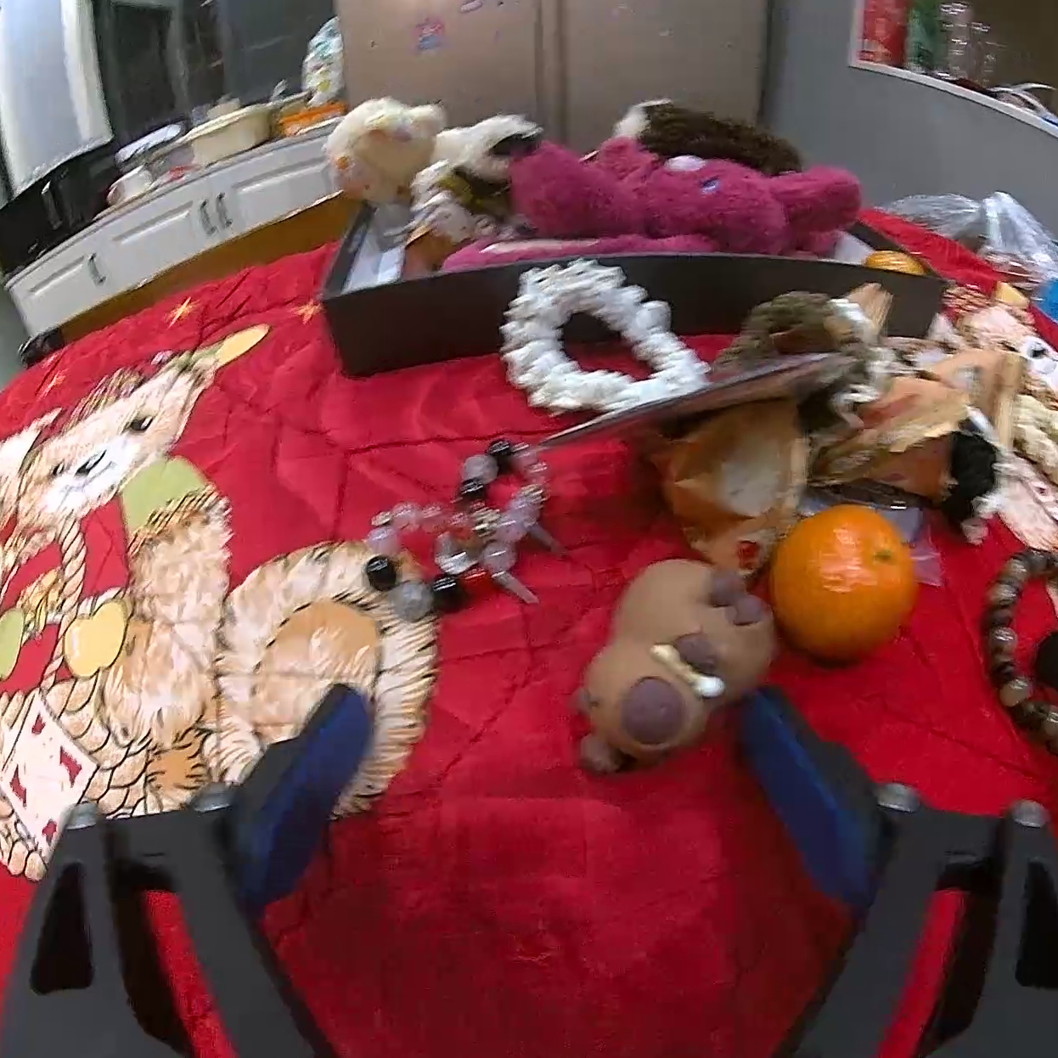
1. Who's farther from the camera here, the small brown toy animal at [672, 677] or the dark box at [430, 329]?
the dark box
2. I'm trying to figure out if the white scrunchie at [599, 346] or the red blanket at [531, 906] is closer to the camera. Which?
The red blanket, it seems.
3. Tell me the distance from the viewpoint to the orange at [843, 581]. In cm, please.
10.4 centimeters.
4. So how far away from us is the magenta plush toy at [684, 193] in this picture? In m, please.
Close to 0.196 meters.
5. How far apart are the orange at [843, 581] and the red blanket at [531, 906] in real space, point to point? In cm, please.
Close to 9.7 centimeters.
